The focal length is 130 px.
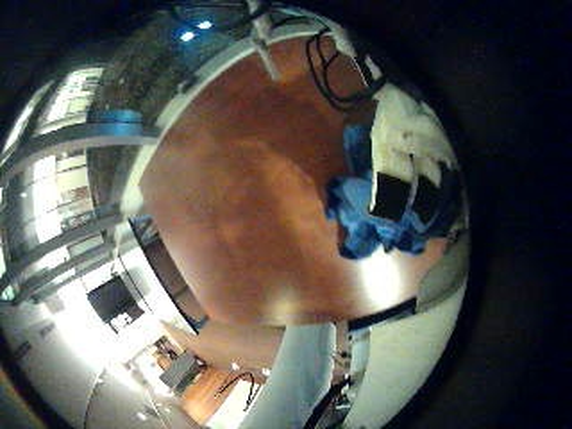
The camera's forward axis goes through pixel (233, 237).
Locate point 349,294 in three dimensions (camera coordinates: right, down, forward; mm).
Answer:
(231, 111, 197)

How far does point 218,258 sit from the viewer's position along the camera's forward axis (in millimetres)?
335

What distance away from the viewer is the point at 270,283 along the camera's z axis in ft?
0.93

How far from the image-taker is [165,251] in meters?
2.14

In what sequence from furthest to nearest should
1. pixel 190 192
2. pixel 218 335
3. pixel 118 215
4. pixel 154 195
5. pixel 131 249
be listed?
1. pixel 218 335
2. pixel 118 215
3. pixel 131 249
4. pixel 154 195
5. pixel 190 192

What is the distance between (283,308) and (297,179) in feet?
0.93

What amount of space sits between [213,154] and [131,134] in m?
0.71

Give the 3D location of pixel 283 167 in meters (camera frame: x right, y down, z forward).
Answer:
(0.082, -0.114, 0.192)

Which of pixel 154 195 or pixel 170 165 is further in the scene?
pixel 154 195

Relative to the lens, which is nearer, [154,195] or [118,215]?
[154,195]

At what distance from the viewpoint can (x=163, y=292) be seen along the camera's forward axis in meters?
0.68

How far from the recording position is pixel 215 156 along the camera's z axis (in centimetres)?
24.2

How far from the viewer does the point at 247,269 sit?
0.987ft

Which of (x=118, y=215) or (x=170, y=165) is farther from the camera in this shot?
(x=118, y=215)

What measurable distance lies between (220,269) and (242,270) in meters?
0.06

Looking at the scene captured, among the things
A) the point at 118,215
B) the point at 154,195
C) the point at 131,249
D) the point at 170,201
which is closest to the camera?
the point at 170,201

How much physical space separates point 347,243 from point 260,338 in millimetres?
2002

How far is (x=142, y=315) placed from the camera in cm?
408.6

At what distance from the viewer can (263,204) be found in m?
0.23

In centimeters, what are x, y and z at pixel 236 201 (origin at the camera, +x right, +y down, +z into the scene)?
(0.8, -7.2, 25.5)

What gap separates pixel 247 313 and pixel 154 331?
253.72 inches

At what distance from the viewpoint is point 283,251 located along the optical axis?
24.3cm

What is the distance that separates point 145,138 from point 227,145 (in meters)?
0.73
